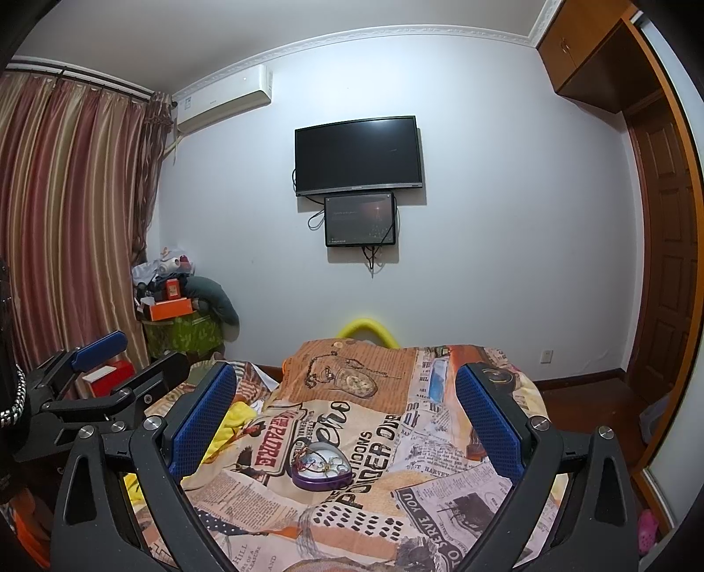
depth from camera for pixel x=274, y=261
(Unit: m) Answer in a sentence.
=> Pixel x=274, y=261 lies at roughly 1.70 meters from the camera.
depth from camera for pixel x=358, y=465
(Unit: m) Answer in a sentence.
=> Pixel x=358, y=465 lies at roughly 0.43 meters from the camera.
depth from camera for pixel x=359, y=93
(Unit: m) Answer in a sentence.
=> Pixel x=359, y=93 lies at roughly 1.39 meters from the camera.
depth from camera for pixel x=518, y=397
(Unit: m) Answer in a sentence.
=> Pixel x=518, y=397 lies at roughly 0.61 meters from the camera.
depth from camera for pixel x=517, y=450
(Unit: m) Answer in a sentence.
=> Pixel x=517, y=450 lies at roughly 0.07 meters from the camera.
